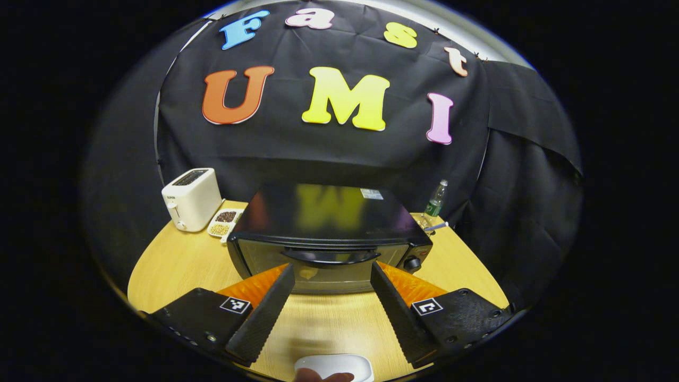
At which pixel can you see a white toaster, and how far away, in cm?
(192, 198), 34.4 cm

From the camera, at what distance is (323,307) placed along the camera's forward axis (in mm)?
262

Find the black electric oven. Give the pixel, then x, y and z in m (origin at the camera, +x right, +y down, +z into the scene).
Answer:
(328, 222), at (-0.017, 0.055, 0.255)

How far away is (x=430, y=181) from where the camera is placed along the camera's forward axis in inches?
31.51

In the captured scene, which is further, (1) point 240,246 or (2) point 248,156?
(2) point 248,156

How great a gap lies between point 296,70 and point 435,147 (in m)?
0.750

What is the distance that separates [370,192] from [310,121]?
0.442 metres

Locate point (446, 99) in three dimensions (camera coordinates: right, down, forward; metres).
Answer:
(0.523, -0.511, 0.591)

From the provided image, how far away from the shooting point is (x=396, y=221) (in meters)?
0.279

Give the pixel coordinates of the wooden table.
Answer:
[174, 265]

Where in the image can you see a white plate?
(333,367)

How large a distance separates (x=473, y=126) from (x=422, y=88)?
1.318 ft

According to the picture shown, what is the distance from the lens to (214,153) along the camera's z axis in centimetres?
56.0

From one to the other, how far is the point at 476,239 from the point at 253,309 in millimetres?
1112

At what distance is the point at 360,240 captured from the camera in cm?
22.5

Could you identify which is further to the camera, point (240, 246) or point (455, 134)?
point (455, 134)

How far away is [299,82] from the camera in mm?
538

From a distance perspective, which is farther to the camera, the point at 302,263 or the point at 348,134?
the point at 348,134

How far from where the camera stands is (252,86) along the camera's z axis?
49.3 cm

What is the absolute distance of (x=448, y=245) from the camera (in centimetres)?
47.1

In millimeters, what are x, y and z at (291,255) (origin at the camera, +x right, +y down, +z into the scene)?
(-62, 96, 200)
